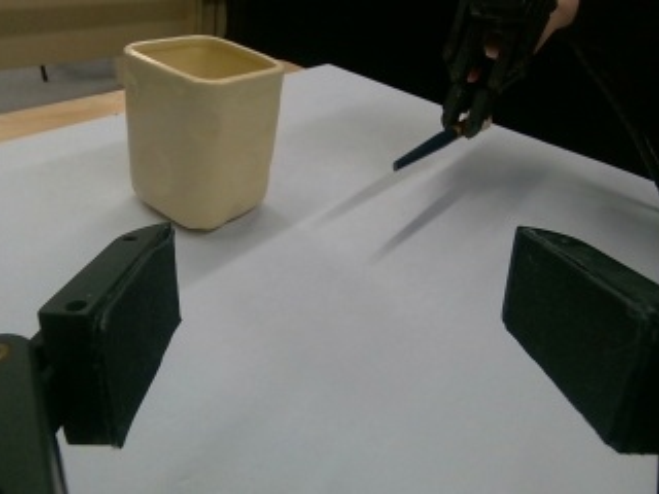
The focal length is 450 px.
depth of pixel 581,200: 48.6 cm.
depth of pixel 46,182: 33.0 cm.
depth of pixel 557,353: 8.9 cm.
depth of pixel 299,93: 58.6 cm.
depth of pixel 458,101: 40.1 cm.
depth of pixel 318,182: 41.2 cm.
